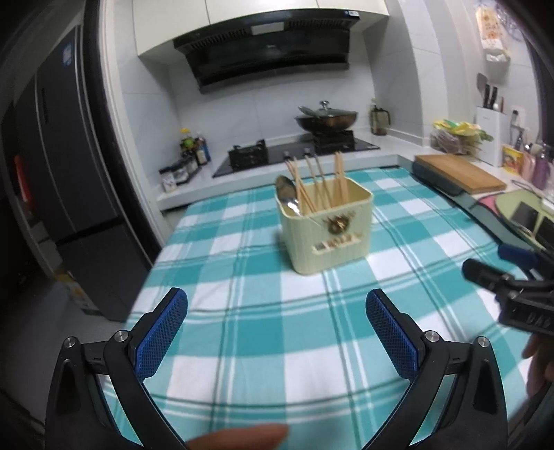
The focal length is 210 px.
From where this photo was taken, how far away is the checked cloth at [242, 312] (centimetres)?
34.7 centimeters

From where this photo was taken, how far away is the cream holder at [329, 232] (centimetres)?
34.8 centimeters

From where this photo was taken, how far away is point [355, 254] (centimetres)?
38.8 centimeters

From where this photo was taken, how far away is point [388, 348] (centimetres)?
7.8 centimeters

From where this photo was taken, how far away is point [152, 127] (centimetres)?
82.1 centimeters

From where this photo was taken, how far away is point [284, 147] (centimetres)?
111.7 centimeters

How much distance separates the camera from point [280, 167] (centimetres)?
82.1 centimeters

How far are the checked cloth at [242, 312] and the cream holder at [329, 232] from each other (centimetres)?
20.0 centimeters

